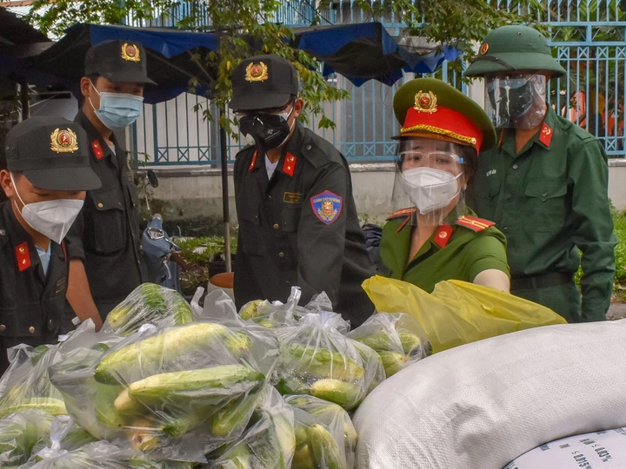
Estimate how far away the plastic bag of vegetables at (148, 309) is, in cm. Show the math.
Endpoints: (102, 328), (193, 311)
Real size ≈ 20.5 cm
Size in the image = √((193 − 102)² + (328 − 311)²) = 93 px
Focal length ≈ 750 px
Distance from the camera = focal length × real size / size in the image = 750 × 20.5 / 93 = 165.3 cm
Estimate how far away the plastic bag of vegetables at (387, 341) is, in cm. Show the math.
Endpoints: (372, 315), (408, 364)
Real size ≈ 13.3 cm
Size in the image = √((408 − 372)² + (364 − 315)²) = 61 px
Distance from the camera = focal length × real size / size in the image = 750 × 13.3 / 61 = 163.5 cm
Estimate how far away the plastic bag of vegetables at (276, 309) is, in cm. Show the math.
Endpoints: (238, 313), (301, 292)
Real size ≈ 15.1 cm
Size in the image = √((301 − 238)² + (313 − 292)²) = 66 px
Distance from the camera = focal length × real size / size in the image = 750 × 15.1 / 66 = 171.6 cm
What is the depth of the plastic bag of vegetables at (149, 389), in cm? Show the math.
Endpoints: (74, 421), (277, 345)
Real size ≈ 32.6 cm
Size in the image = √((277 − 74)² + (421 − 345)²) = 217 px
Distance from the camera = focal length × real size / size in the image = 750 × 32.6 / 217 = 112.7 cm
